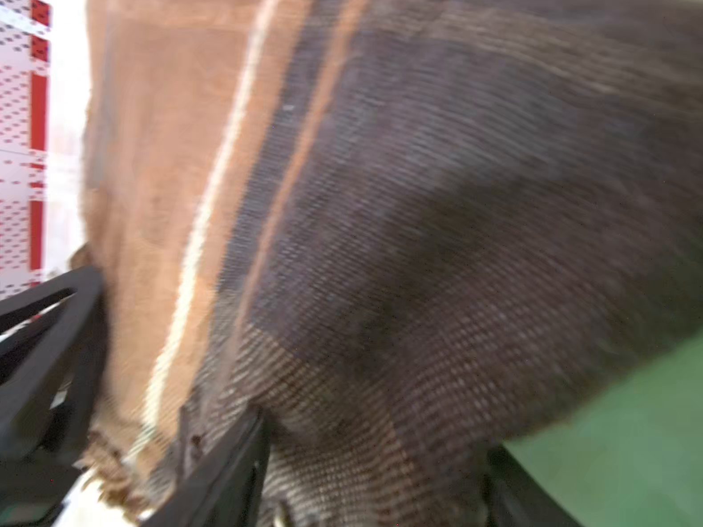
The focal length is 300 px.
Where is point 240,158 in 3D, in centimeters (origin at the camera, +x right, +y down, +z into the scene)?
(-4.0, -3.5, 10.7)

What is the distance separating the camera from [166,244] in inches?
5.17

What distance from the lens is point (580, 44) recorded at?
6.6 cm

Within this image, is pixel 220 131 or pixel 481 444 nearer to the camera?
pixel 481 444

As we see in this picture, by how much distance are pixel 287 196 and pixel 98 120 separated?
141 millimetres

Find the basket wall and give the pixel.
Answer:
(661, 434)

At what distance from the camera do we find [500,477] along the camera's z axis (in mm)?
65

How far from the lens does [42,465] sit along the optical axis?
0.424 ft

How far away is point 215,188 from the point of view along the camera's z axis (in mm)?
115

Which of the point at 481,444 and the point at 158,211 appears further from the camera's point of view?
the point at 158,211

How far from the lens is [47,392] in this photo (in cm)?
12.7

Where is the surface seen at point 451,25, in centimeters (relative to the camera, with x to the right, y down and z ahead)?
(2.4, -5.3, 7.1)

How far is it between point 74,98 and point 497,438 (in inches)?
13.61

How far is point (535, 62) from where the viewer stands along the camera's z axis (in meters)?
0.067

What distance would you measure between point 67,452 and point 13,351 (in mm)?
58

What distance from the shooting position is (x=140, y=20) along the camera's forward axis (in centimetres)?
13.2

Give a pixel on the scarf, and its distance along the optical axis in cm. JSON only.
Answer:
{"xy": [430, 180], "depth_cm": 7.3}

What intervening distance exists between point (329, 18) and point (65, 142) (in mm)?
288
